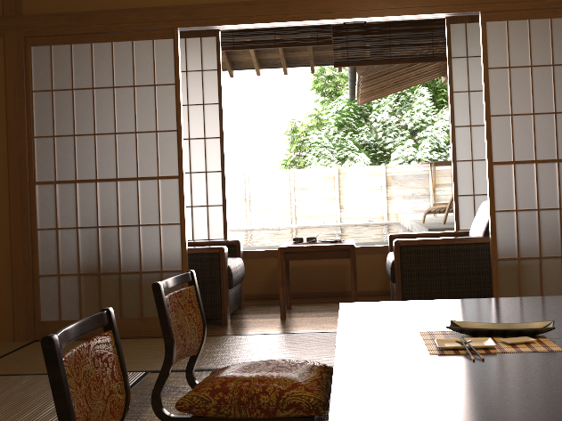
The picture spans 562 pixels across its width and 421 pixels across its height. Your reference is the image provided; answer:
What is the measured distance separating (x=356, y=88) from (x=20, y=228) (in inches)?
254

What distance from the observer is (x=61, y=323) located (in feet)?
16.7

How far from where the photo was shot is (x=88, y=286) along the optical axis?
8329 mm

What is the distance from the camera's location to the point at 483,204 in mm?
5750

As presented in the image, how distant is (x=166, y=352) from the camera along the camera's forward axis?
3.04m

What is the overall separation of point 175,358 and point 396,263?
2.42m

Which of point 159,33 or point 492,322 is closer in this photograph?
point 492,322

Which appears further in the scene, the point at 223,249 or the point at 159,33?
the point at 223,249

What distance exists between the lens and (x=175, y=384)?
373cm

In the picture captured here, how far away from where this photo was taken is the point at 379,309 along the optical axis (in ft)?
11.0

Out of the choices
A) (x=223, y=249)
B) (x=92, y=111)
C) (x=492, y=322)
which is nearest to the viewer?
(x=492, y=322)

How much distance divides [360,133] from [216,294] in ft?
39.4

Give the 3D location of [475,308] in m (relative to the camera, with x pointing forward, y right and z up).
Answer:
(3.27, 0.80, -0.41)

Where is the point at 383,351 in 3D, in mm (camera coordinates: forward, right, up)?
(2490, 322, -441)

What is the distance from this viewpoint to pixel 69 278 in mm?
8696

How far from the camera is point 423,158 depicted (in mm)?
16430

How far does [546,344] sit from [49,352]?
1.48m

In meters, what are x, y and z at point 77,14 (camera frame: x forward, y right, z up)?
(4.99, -1.29, 1.24)

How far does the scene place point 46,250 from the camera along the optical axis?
8.62m

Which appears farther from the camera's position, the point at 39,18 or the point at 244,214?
the point at 244,214

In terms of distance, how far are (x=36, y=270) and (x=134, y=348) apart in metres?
0.92

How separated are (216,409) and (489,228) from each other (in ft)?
8.26

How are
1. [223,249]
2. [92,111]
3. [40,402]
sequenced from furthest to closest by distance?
1. [92,111]
2. [223,249]
3. [40,402]
